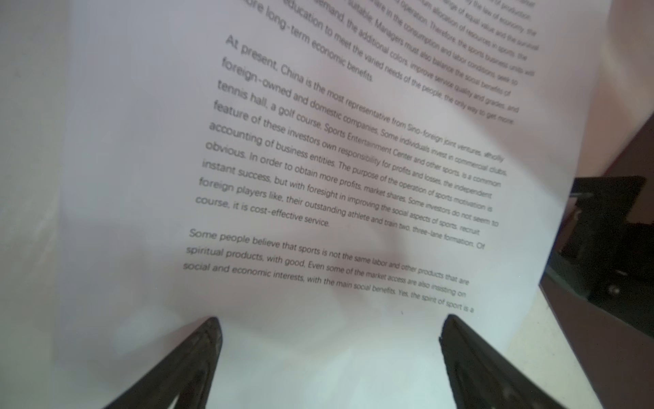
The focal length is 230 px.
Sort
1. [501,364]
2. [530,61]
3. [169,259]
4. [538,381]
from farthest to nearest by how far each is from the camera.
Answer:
1. [538,381]
2. [530,61]
3. [169,259]
4. [501,364]

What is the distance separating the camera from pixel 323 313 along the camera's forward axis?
11.1 cm

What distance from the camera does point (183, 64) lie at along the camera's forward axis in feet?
0.275

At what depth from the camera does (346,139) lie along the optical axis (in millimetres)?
104

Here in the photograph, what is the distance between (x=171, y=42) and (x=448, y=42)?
0.121 m

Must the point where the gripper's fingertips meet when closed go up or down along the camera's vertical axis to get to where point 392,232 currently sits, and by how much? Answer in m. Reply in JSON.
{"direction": "up", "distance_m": 0.036}

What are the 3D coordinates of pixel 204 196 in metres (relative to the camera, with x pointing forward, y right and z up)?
(0.091, -0.050, 0.001)

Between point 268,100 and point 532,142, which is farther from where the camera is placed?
point 532,142

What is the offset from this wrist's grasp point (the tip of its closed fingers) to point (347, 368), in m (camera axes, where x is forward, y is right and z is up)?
(0.024, 0.010, -0.030)

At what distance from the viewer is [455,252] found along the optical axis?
0.421ft

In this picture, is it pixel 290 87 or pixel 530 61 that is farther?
pixel 530 61

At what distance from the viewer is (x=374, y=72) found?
104 mm

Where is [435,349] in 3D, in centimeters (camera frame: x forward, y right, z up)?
(13.3, 6.1, -8.1)

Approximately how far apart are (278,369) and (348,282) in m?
0.050

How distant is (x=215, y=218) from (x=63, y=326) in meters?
0.062

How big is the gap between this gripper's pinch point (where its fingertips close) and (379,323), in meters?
0.039

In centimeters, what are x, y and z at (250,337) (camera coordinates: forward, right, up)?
(10.2, -3.5, -5.7)

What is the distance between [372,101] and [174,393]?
0.399 feet

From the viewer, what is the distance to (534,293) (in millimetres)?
151

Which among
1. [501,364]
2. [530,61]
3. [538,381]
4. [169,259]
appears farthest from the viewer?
[538,381]

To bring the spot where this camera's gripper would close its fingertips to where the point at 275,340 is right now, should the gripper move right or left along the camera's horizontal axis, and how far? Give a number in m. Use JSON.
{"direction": "left", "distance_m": 0.024}

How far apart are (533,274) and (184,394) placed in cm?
19.7

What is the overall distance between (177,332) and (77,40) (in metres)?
0.103

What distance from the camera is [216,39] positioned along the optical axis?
0.086 metres

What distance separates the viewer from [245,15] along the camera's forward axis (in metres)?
0.087

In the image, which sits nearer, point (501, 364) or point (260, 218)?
point (501, 364)

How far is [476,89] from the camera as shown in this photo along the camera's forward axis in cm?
12.0
